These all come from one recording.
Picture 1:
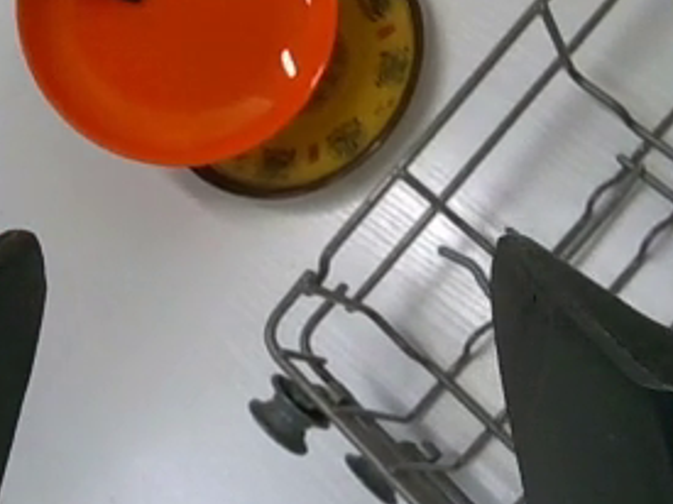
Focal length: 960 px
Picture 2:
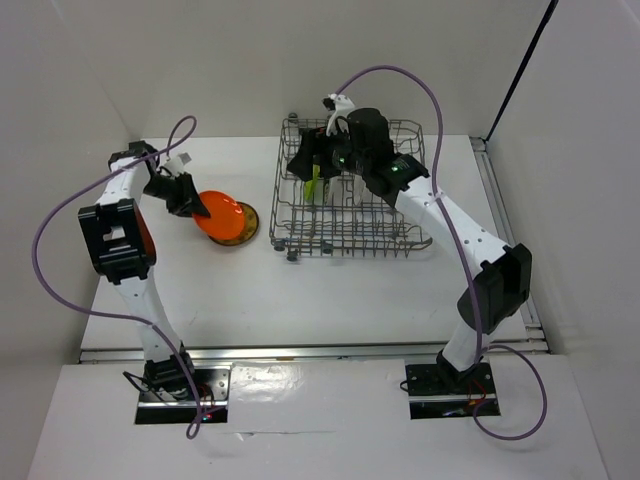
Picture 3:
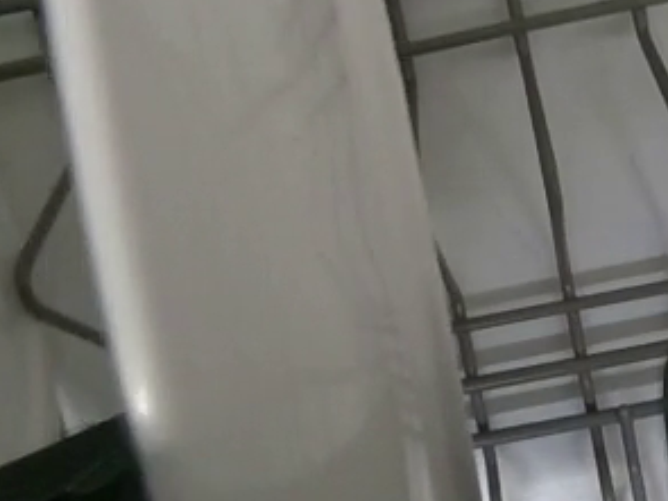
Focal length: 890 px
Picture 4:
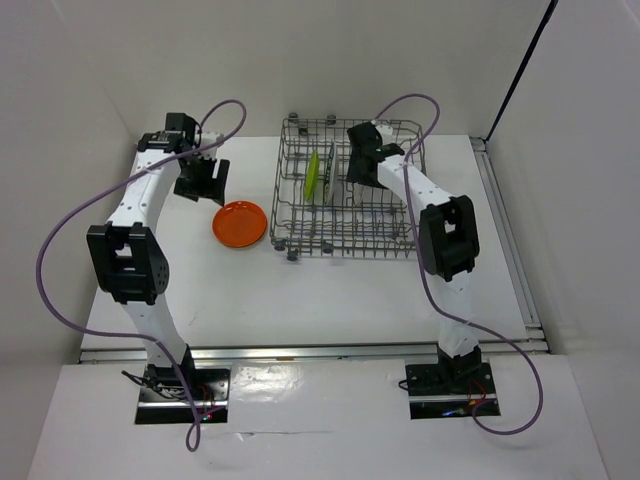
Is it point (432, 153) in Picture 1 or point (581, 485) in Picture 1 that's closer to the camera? point (581, 485) in Picture 1
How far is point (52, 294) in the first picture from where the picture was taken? 53.2 cm
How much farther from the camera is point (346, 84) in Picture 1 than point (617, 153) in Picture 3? 27.1 cm
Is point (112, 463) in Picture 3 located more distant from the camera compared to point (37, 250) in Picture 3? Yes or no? no
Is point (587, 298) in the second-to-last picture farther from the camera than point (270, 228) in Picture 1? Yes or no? no
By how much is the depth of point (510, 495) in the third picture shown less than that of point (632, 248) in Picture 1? 19.0 cm
